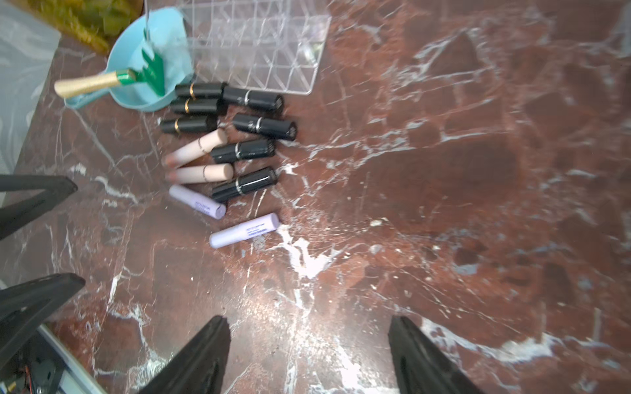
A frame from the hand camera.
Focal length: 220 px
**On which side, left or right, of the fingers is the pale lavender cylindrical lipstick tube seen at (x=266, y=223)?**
left

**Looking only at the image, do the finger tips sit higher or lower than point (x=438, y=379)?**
higher

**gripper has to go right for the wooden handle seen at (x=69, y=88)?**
no

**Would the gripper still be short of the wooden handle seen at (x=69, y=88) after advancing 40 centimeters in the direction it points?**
no

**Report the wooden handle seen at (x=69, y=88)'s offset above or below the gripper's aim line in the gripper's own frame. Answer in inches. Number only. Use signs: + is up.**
3.1

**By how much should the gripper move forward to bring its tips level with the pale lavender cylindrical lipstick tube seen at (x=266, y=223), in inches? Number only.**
5.1

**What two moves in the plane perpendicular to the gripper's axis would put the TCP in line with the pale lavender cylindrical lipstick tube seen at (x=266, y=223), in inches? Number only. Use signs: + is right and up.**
(-1.8, -1.4)

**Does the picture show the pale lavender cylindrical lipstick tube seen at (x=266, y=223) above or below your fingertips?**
above

